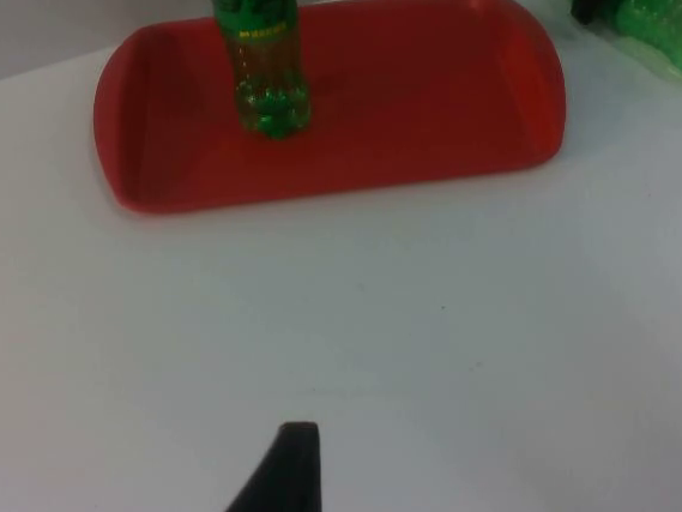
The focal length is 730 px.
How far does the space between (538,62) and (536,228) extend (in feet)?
0.549

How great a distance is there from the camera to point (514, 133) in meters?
0.601

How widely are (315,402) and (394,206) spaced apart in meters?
0.177

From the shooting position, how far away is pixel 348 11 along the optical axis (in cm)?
71.5

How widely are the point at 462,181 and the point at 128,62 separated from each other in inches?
12.28

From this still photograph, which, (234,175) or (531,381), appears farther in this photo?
(234,175)

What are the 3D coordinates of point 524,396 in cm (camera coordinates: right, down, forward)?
(11.1, 8.5, 44.7)

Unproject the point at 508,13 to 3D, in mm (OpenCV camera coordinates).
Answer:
(152, -220, 677)

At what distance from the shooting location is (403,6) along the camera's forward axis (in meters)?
0.716

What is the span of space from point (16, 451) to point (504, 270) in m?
0.334

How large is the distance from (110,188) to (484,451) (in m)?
0.334

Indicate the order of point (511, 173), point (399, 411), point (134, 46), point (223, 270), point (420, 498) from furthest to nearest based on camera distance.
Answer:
point (134, 46) > point (511, 173) > point (223, 270) > point (399, 411) > point (420, 498)

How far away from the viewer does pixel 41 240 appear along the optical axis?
560mm

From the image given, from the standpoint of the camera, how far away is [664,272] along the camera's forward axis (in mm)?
502

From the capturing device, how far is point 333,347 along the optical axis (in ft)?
1.571

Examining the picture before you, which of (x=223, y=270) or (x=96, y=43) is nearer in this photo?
(x=223, y=270)

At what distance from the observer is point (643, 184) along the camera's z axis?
0.559m

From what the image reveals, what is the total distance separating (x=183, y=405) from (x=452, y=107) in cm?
33.9

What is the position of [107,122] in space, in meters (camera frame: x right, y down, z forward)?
(-0.188, -0.107, 0.596)

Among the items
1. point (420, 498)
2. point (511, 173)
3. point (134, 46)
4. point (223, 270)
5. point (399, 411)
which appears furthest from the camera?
point (134, 46)

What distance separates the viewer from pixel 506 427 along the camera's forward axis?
1.424 ft

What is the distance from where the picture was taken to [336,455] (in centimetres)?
42.9

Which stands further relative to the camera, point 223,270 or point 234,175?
point 234,175
